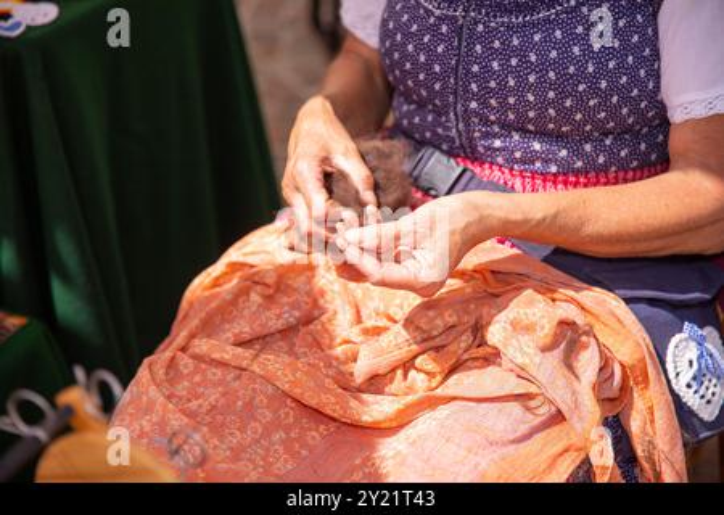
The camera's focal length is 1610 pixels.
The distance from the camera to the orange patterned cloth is 1.87 m.
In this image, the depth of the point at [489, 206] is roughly 1.84 m.
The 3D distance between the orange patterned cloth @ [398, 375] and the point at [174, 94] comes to 0.84 m.
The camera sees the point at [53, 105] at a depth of 2.27 m.
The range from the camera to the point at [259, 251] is 2.04 m.
